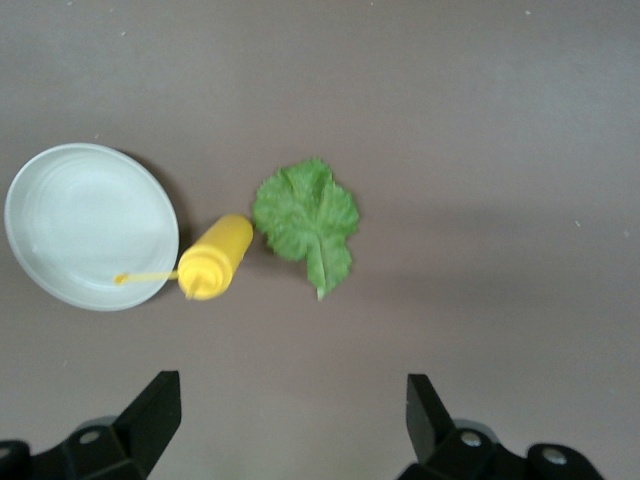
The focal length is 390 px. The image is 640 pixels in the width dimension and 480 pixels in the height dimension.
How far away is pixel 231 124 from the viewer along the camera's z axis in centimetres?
43.9

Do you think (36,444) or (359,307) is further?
(36,444)

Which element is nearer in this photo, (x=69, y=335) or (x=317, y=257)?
(x=317, y=257)

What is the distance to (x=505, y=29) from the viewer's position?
16.30 inches

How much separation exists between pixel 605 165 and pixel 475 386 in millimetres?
330

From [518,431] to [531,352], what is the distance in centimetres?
13.4

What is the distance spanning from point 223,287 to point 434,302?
289 mm

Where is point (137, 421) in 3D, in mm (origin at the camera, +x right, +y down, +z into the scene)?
(-56, 54, 115)

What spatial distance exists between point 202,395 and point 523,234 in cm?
48.1

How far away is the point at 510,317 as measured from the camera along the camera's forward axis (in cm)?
51.2

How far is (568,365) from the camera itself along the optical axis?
534 millimetres

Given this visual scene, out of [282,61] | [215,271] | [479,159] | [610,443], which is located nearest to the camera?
[215,271]

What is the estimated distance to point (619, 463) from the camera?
1.918 ft

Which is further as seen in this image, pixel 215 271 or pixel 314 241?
pixel 314 241

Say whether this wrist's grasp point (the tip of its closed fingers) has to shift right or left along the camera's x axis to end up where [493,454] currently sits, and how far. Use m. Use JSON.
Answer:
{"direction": "right", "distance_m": 0.055}

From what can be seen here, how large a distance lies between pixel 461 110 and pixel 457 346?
305 mm

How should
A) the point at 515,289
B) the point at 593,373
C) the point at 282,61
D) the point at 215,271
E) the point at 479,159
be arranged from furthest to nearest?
the point at 593,373 > the point at 515,289 > the point at 479,159 > the point at 282,61 > the point at 215,271

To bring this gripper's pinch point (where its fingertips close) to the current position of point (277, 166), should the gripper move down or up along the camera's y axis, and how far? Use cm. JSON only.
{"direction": "up", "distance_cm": 14.8}

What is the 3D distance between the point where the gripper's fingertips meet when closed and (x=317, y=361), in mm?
380

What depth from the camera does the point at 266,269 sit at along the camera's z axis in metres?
0.49

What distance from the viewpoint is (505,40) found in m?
0.42

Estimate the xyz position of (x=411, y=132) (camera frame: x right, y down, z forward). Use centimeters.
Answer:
(10.2, -12.5, 44.4)

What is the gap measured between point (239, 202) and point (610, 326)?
0.52 meters

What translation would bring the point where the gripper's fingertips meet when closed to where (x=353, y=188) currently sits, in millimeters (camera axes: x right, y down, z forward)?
(48, -123, 298)

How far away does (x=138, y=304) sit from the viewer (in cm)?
50.3

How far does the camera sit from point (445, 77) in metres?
0.43

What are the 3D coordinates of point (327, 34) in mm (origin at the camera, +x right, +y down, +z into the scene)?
(5, -223, 414)
